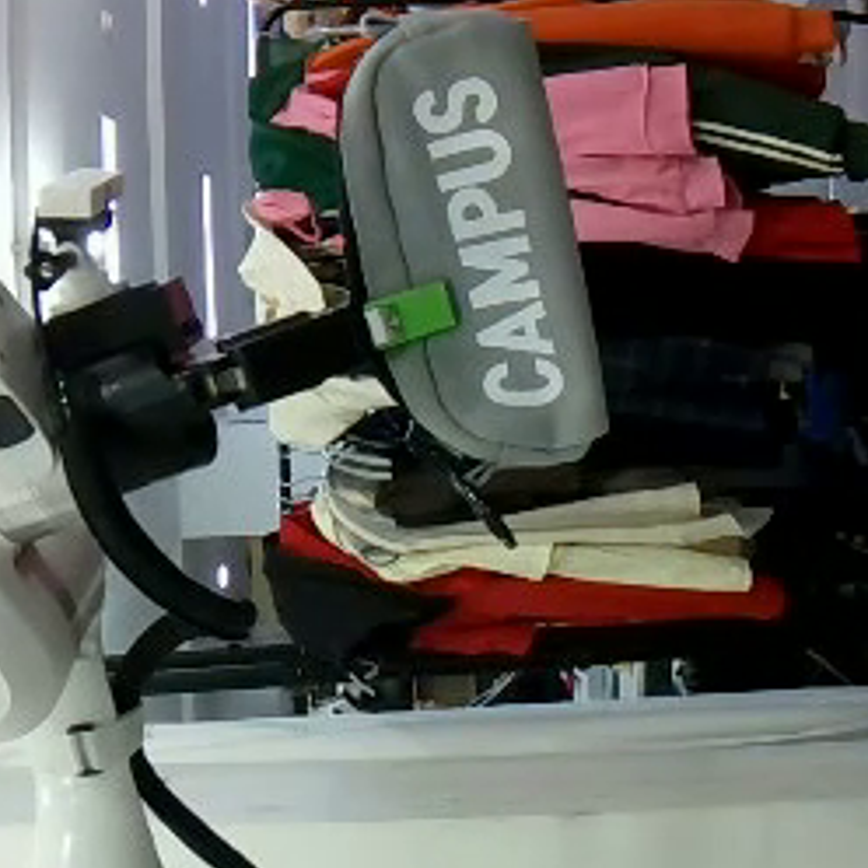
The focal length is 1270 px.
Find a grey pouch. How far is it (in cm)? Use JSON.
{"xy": [456, 194], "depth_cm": 53.5}
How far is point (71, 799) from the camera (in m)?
0.63
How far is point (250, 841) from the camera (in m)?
1.86
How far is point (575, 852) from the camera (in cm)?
186.9
